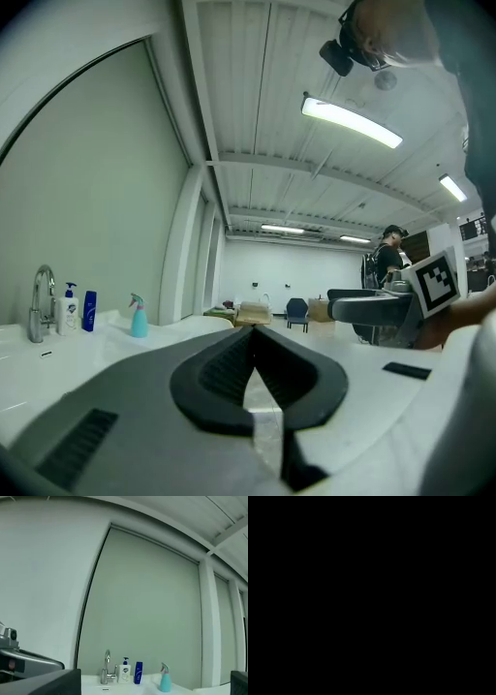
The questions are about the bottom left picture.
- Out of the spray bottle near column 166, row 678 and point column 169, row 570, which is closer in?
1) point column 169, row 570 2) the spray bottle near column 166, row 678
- 2)
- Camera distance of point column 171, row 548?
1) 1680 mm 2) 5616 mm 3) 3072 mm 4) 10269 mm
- 1)
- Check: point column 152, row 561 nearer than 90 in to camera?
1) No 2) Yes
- 2)
